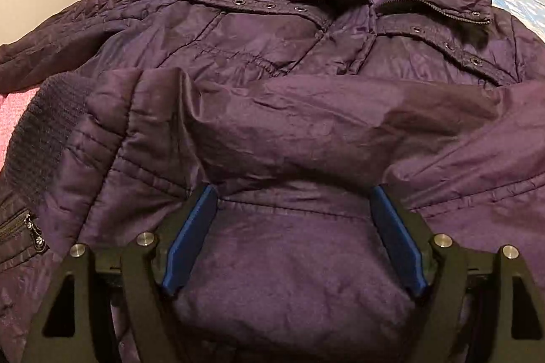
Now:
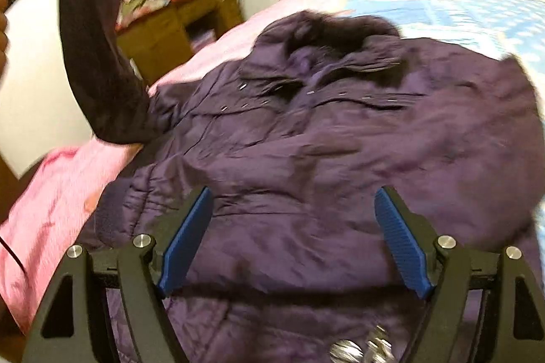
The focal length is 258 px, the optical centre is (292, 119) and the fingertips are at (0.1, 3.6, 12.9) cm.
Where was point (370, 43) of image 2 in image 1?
out of view
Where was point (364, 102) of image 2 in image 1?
[445, 52]
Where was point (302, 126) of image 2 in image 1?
[364, 57]
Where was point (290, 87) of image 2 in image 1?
[338, 1]
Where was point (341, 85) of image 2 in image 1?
[414, 21]
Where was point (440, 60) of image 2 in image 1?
[524, 40]
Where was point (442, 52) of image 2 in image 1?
[524, 33]
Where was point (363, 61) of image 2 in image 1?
[446, 3]
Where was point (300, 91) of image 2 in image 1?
[354, 9]
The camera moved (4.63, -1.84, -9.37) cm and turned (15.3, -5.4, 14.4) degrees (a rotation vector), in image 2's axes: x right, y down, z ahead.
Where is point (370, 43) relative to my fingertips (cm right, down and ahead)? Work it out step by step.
In image 1: out of view, so can't triangulate
Depth ≈ 31.4 cm
Right of the camera ≈ 10.1 cm
Down from the camera ≈ -10.0 cm
From the fingertips = (right, down, depth) - fingertips = (10.1, -10.0, 31.4) - (0.1, 3.6, 12.9) = (10.0, -13.6, 18.5) cm
Between the fingers? no
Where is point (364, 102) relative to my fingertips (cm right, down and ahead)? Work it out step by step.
In image 1: (445, 52)
Lens distortion: too large to triangulate
Depth ≈ 25.0 cm
Right of the camera = (x - centre x) * depth / focal length = (364 - 292) * 25.0 / 258 = 7.0 cm
Down from the camera = (y - centre y) * depth / focal length = (102 - 119) * 25.0 / 258 = -1.6 cm
From the fingertips = (right, down, depth) - fingertips = (7.0, -1.6, 25.0) - (0.1, 3.6, 12.9) = (6.9, -5.2, 12.1) cm
Between the fingers? no
